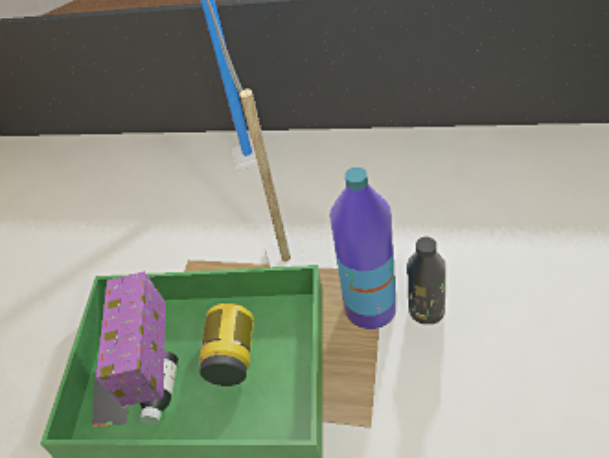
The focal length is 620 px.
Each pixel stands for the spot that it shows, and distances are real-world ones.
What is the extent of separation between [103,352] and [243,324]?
0.220 meters

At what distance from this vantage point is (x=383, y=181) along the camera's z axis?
4.179ft

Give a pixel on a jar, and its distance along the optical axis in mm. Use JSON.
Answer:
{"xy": [227, 344], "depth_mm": 968}

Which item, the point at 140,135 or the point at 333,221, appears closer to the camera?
the point at 333,221

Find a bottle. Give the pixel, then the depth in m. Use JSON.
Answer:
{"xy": [425, 282], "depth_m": 0.961}

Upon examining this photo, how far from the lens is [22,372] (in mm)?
1079

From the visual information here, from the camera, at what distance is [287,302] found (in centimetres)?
110.0

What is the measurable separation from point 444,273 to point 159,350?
1.488ft

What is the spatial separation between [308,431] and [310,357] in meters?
0.119

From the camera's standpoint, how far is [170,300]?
1135 mm

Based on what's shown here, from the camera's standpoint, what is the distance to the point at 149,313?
0.971m

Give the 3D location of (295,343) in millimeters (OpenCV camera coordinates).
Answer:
(-18, 186, 1046)

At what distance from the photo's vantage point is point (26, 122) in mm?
1515

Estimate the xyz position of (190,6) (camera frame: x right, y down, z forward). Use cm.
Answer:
(-23.2, -45.3, 121.4)

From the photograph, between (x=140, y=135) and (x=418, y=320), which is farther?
(x=140, y=135)

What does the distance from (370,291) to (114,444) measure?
1.414 ft

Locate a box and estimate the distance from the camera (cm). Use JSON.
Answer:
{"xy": [133, 341], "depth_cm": 90.8}

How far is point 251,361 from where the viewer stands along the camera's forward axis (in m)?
1.033

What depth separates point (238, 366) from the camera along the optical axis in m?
0.960
